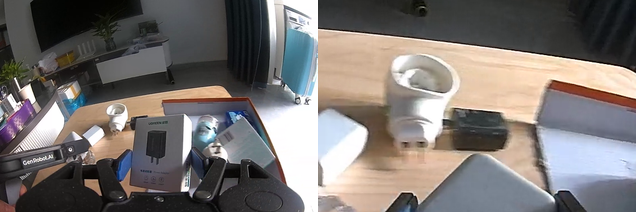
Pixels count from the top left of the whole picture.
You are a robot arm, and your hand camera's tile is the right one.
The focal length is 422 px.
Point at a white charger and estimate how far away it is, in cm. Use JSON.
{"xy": [329, 146], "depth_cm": 27.6}
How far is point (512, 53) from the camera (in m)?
0.52
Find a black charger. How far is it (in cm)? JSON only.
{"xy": [480, 129], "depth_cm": 34.8}
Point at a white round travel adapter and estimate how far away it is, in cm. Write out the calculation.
Position in the image: (421, 99)
Endpoints: (422, 54), (422, 146)
Apparent size = 146 - 54 = 92 px
True size ≈ 7.5 cm
Distance from the camera = focal length × true size / apparent size = 422 × 7.5 / 92 = 34.4 cm
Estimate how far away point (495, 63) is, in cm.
48.4
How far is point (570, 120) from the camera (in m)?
0.41
